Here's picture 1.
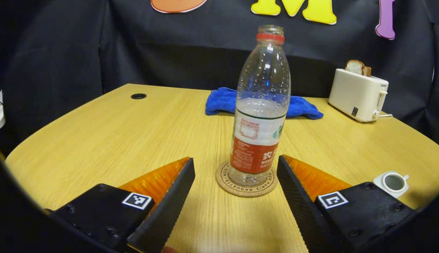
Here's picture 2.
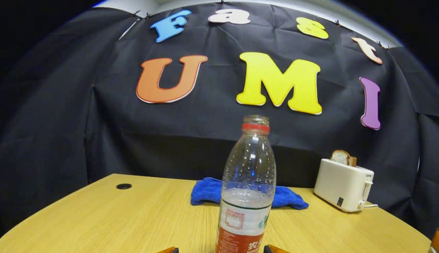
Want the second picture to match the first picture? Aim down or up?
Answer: down
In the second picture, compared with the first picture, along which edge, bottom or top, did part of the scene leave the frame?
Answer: bottom
